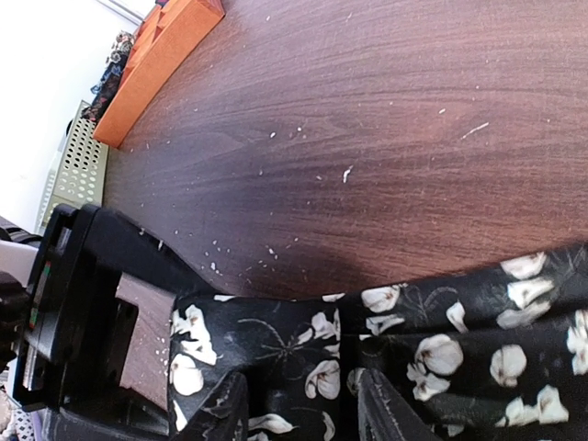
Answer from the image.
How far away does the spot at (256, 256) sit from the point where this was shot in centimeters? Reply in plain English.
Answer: From the lens, the spot at (256, 256) is about 17.0 centimeters away.
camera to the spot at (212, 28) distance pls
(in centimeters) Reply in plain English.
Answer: From the viewpoint of this photo, the spot at (212, 28) is 33.6 centimeters away.
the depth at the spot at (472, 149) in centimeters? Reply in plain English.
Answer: In camera coordinates, the spot at (472, 149) has a depth of 11.2 centimeters.
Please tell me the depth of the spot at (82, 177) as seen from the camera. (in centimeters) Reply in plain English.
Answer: Seen from the camera, the spot at (82, 177) lies at a depth of 38.6 centimeters.
